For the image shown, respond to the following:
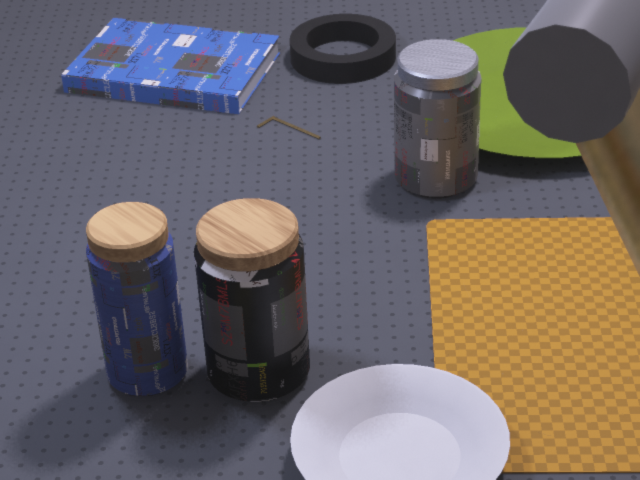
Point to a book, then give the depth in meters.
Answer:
(172, 65), 1.392 meters

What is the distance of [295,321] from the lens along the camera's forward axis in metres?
0.975

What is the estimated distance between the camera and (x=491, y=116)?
1320mm

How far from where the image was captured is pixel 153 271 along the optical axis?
3.117 ft

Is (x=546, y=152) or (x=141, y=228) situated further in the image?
(x=546, y=152)

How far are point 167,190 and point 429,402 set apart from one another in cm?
37.4

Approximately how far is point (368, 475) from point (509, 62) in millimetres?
367

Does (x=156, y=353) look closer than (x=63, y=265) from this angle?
Yes

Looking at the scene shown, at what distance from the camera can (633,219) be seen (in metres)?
0.704

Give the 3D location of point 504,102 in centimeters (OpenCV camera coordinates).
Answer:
(18.1, -13.5, 134.1)

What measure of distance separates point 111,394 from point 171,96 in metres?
0.427

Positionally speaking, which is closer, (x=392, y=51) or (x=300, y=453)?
(x=300, y=453)

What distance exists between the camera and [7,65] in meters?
1.449

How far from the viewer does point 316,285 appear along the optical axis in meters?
1.120

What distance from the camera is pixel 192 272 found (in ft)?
3.741

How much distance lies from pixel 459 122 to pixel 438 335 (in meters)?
0.207

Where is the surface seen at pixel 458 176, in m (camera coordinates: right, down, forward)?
(0.122, -0.056, 1.200)

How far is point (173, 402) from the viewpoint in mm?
1011
